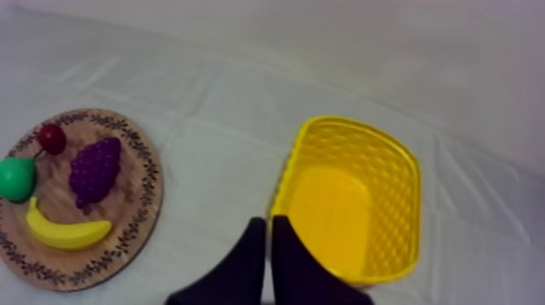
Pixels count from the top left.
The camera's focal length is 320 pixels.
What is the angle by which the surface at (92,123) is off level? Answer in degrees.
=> 6°.
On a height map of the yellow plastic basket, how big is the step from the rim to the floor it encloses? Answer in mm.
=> 105 mm.
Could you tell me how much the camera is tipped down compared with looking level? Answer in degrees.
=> 55°.
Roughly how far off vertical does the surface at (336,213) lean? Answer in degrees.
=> 89°.
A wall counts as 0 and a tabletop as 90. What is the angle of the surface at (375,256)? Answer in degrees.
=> 22°.
